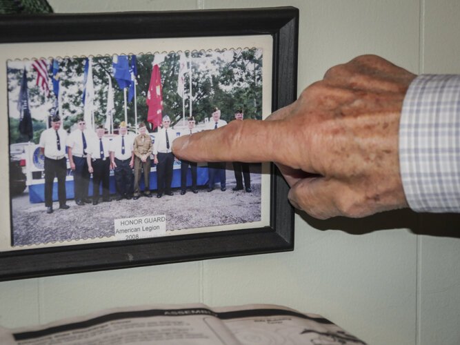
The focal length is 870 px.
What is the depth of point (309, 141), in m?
0.534
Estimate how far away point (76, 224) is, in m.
0.576
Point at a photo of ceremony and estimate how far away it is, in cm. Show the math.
Position in the image: (129, 145)
Endpoints: (11, 163), (261, 118)
Span in the image = √((261 − 11)² + (163 − 118)²) = 254 px
Real span ≈ 17.0 cm
Distance from the camera = focal length × real span ÷ span in the image = 870 × 17.0 ÷ 254 = 58.2 cm
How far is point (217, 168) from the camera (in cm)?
60.5
